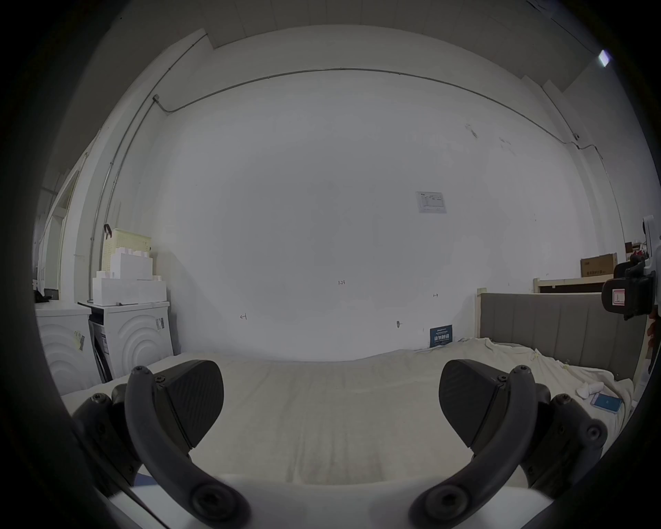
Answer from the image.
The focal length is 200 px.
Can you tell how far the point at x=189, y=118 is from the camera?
Around 136.2 cm.

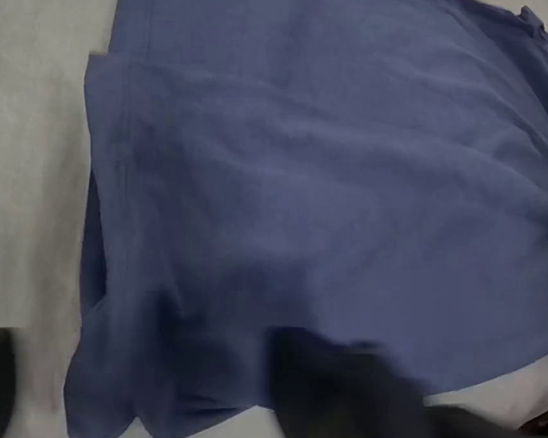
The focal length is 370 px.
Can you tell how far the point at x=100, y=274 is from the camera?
Around 12.2 cm.

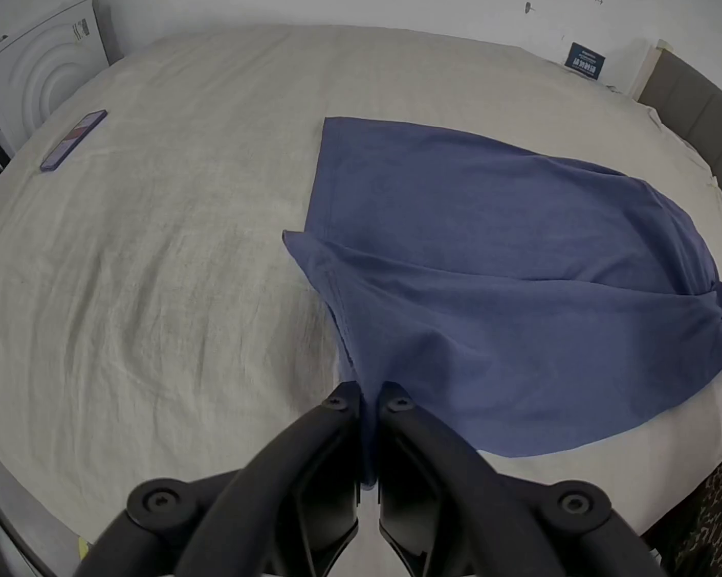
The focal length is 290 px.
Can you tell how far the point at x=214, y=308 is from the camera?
Around 19.9 cm.

